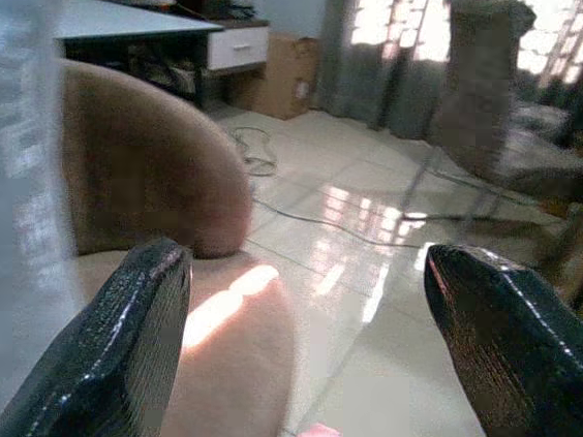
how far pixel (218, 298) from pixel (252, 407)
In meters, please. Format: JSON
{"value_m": 0.195}

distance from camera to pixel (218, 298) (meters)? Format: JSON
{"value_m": 0.701}

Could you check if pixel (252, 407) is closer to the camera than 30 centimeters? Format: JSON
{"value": false}

